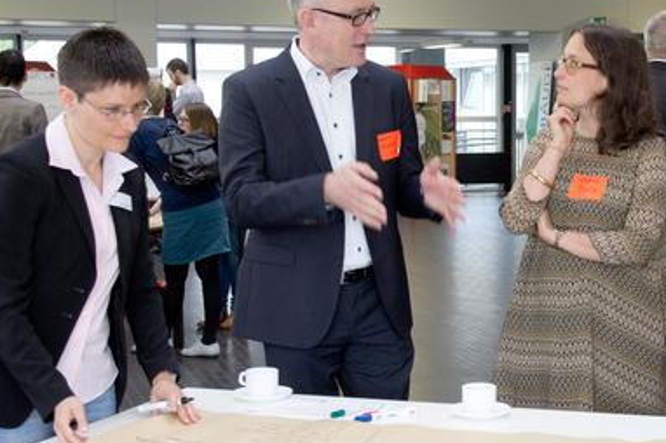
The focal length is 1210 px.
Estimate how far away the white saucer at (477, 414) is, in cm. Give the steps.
Edges: (451, 413), (510, 412)
Real size ≈ 11.6 cm
Size in the image = sqrt((510 - 451)^2 + (413 - 412)^2) = 59 px
Distance = focal length * real size / size in the image = 1210 * 11.6 / 59 = 237.9 cm
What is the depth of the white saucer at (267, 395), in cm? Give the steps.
Edges: (234, 397), (292, 394)
Real size ≈ 11.9 cm
Size in the image = sqrt((292 - 234)^2 + (397 - 394)^2) = 58 px
Distance = focal length * real size / size in the image = 1210 * 11.9 / 58 = 248.3 cm
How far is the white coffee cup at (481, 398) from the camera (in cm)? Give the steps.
Edges: (460, 402), (497, 402)
Real size ≈ 7.3 cm
Size in the image = 497 - 460 = 37 px
Distance = focal length * real size / size in the image = 1210 * 7.3 / 37 = 238.7 cm
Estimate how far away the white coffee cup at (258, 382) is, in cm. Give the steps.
Edges: (238, 382), (278, 382)
Real size ≈ 8.3 cm
Size in the image = 278 - 238 = 40 px
Distance = focal length * real size / size in the image = 1210 * 8.3 / 40 = 251.1 cm
